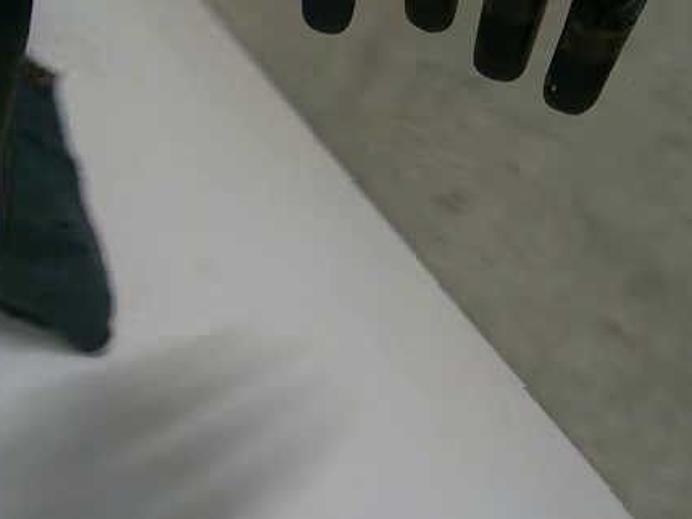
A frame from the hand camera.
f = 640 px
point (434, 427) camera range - 0.48m
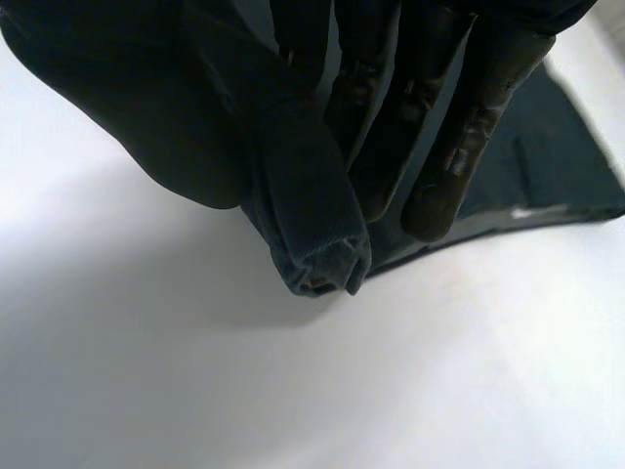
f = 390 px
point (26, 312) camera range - 0.13m
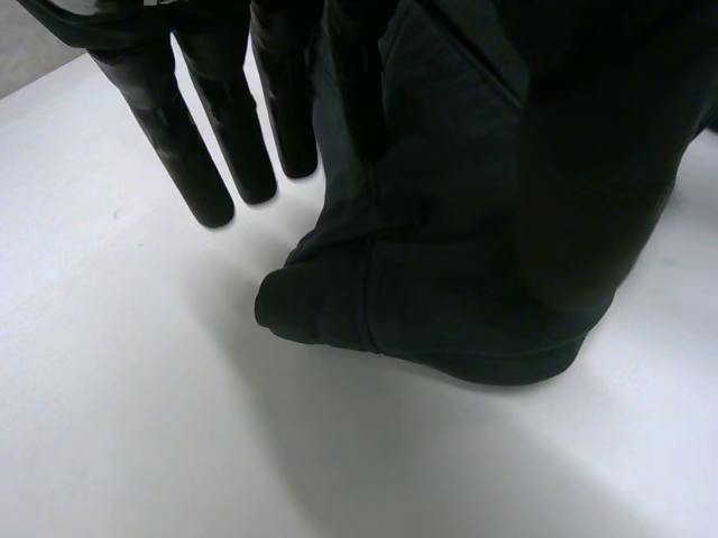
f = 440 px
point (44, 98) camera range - 0.54m
